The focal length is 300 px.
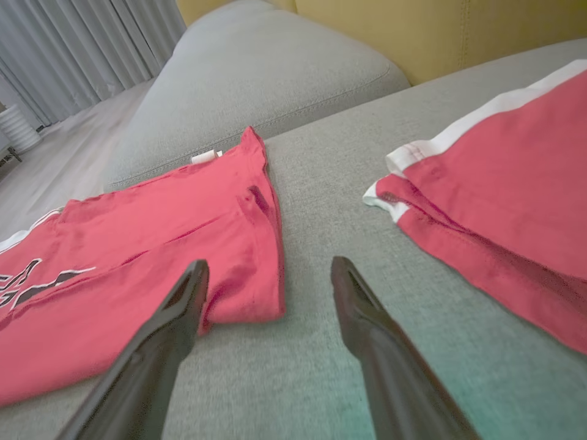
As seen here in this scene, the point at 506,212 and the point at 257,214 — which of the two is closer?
the point at 506,212

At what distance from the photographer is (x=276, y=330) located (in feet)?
0.460

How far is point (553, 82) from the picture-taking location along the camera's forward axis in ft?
0.632

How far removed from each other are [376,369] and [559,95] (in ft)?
0.614

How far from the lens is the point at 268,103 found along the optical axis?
1.600ft

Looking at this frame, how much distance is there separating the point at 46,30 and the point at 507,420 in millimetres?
4139

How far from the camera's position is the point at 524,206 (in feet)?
0.454

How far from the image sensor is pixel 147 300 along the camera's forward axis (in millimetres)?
168

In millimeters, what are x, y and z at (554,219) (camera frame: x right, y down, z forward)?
(103, 0, 126)

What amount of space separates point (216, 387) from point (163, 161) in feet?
1.416

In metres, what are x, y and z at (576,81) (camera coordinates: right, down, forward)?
(0.151, -0.074, 0.173)

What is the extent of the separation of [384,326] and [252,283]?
0.082m

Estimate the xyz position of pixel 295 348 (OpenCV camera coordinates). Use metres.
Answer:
(0.001, 0.058, 0.132)

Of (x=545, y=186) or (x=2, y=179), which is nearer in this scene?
(x=545, y=186)

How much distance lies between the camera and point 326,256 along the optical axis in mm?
167

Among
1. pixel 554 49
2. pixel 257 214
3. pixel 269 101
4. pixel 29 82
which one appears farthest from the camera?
pixel 29 82

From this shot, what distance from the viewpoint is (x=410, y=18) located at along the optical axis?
487 millimetres

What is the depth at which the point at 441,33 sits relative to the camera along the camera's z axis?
0.446m

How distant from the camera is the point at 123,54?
307.2cm

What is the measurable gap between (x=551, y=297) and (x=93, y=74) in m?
4.036

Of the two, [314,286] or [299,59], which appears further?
[299,59]

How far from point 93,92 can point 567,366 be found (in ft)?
13.458

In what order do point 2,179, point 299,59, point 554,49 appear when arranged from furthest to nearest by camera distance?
1. point 2,179
2. point 299,59
3. point 554,49
